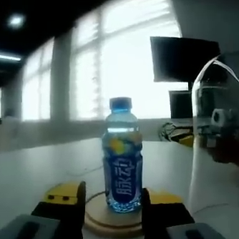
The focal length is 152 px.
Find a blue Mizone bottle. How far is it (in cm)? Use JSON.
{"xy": [122, 165], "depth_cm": 23.8}
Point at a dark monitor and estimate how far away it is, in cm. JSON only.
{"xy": [182, 59], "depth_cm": 104.3}
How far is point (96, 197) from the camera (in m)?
0.30
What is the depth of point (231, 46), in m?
1.03
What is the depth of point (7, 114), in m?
4.04
